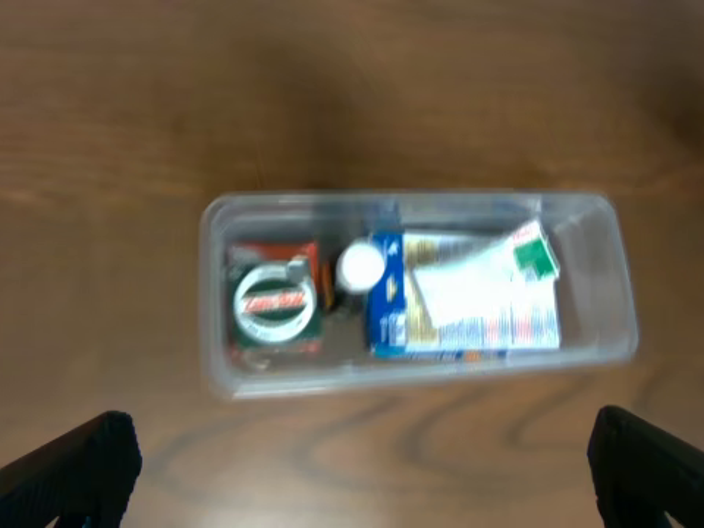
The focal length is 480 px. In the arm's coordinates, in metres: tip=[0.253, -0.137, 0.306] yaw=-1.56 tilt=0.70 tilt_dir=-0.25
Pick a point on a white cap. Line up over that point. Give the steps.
White cap: at (360, 267)
Where the gripper would land: (270, 386)
Gap right in the image ≈ 0.052 m
Gap up in the image ≈ 0.081 m
Image right, in the arm's axes = (cos(yaw), sin(yaw)) = (cos(-1.56), sin(-1.56)) = (0.011, -1.000)
Image up, in the arm's axes = (-sin(yaw), cos(yaw)) = (1.000, 0.011)
Move = gap right × image right + gap up × image up = 0.052 × (0.011, -1.000) + 0.081 × (1.000, 0.011) = (0.082, -0.051) m
Goal = tip + move = (0.253, -0.137) + (0.082, -0.051) = (0.335, -0.188) m
Length of the move = √(0.082² + (-0.051)²) = 0.097 m
Lined up already (within 0.02 m)? 0.097 ≥ 0.02, so no
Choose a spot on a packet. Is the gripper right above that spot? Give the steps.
Packet: at (474, 299)
Where the gripper would land: (270, 386)
Gap right in the image ≈ 0.156 m
Gap up in the image ≈ 0.069 m
Image right, in the arm's axes = (cos(yaw), sin(yaw)) = (cos(-1.56), sin(-1.56)) = (0.011, -1.000)
Image up, in the arm's axes = (-sin(yaw), cos(yaw)) = (1.000, 0.011)
Move = gap right × image right + gap up × image up = 0.156 × (0.011, -1.000) + 0.069 × (1.000, 0.011) = (0.071, -0.155) m
Goal = tip + move = (0.253, -0.137) + (0.071, -0.155) = (0.324, -0.292) m
Length of the move = √(0.071² + (-0.155)²) = 0.170 m
Lined up (within 0.02 m)? 0.170 ≥ 0.02, so no
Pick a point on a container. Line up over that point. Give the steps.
Container: at (599, 220)
Where the gripper would land: (270, 386)
Gap right in the image ≈ 0.255 m
Gap up in the image ≈ 0.134 m
Image right, in the arm's axes = (cos(yaw), sin(yaw)) = (cos(-1.56), sin(-1.56)) = (0.011, -1.000)
Image up, in the arm's axes = (-sin(yaw), cos(yaw)) = (1.000, 0.011)
Move = gap right × image right + gap up × image up = 0.255 × (0.011, -1.000) + 0.134 × (1.000, 0.011) = (0.137, -0.254) m
Goal = tip + move = (0.253, -0.137) + (0.137, -0.254) = (0.390, -0.391) m
Length of the move = √(0.137² + (-0.254)²) = 0.289 m
Lined up already (within 0.02 m)? 0.289 ≥ 0.02, so no
